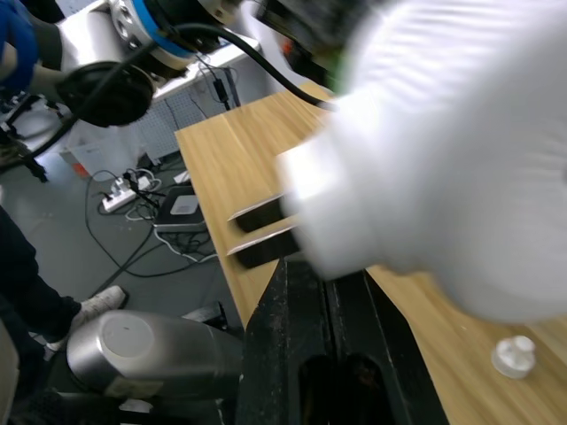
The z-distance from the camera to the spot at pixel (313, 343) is 6.0 centimeters.
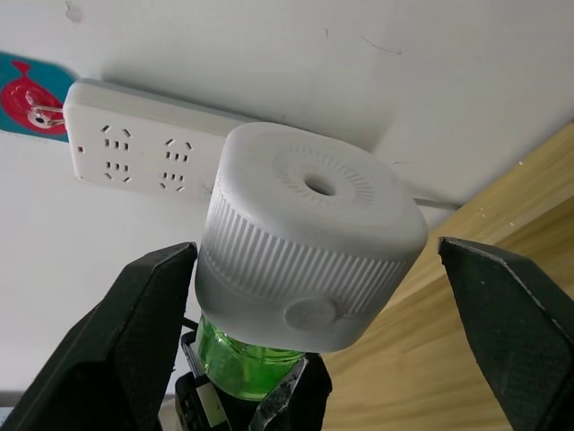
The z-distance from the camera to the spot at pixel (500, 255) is 7.9 centimeters.
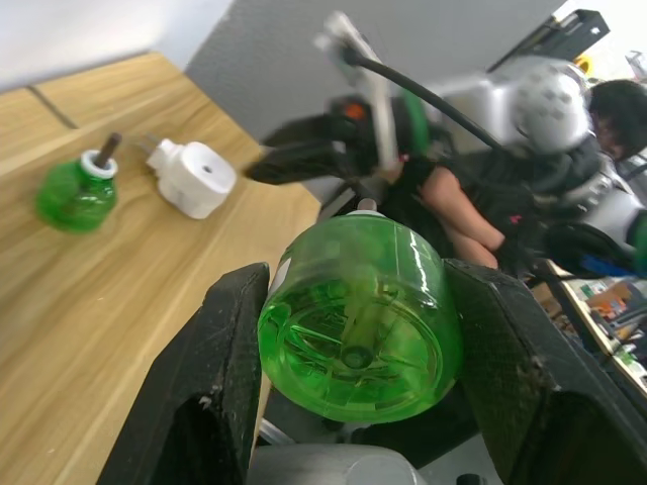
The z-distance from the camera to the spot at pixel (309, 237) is 9.9 centimeters.
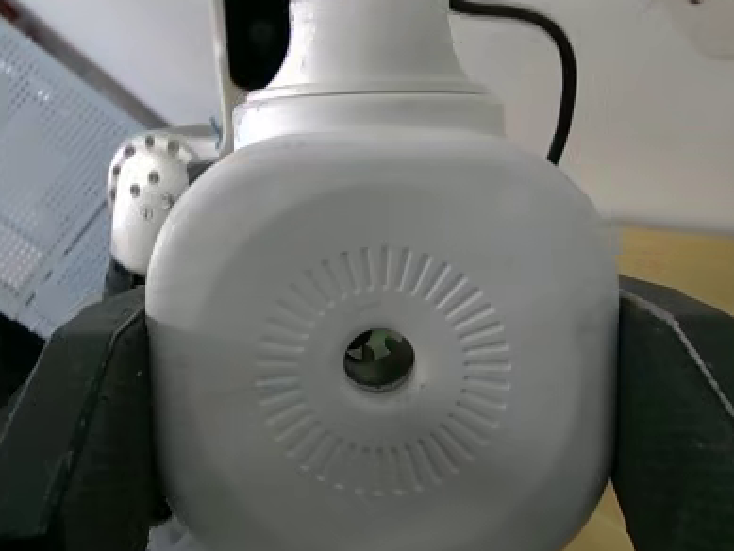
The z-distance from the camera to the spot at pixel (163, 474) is 8.8 centimeters.
